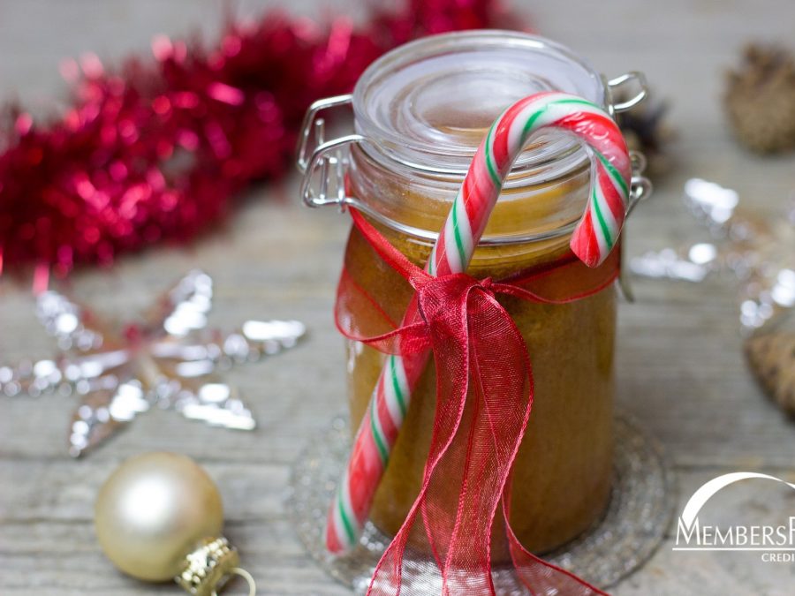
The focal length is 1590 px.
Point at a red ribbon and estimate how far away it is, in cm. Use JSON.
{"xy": [461, 421], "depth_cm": 46.8}
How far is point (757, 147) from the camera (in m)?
0.721
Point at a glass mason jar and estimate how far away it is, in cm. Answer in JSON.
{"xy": [520, 237], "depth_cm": 44.7}
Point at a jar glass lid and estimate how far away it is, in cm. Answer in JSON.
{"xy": [467, 98], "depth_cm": 47.4}
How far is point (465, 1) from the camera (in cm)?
78.1
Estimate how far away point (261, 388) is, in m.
0.584
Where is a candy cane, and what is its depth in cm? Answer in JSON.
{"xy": [459, 255], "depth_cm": 43.5}
